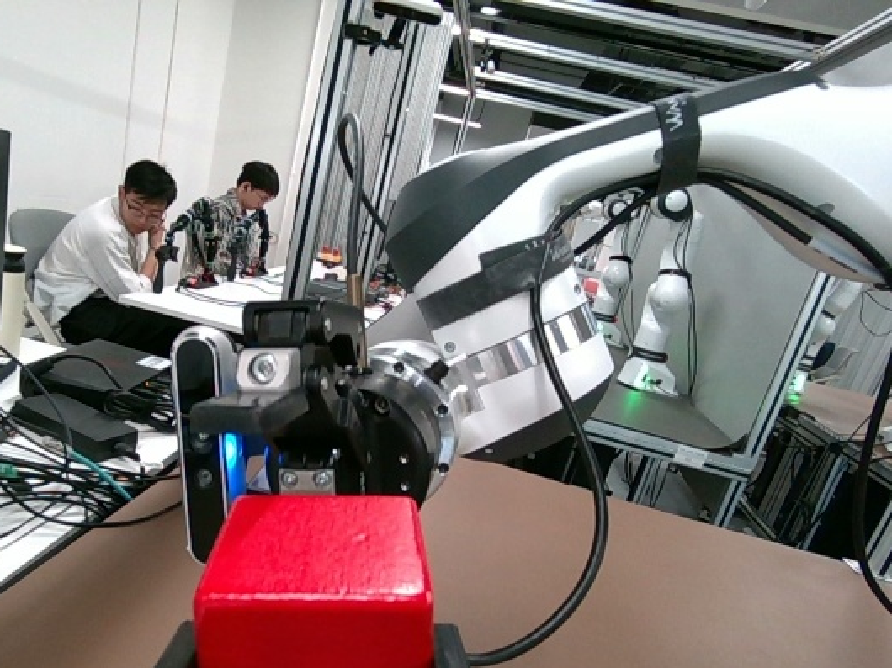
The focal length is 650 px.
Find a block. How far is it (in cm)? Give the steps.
Position in the image: (312, 631)
Opposite edges: (196, 637), (433, 637)
Apparent span = 433 - 196 = 237 px
Actual span ≈ 4.9 cm
Depth = focal length * actual span / apparent span = 650 * 4.9 / 237 = 13.4 cm
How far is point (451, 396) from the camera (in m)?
0.360
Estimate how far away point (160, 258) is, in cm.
252.5
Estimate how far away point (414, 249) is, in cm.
36.5
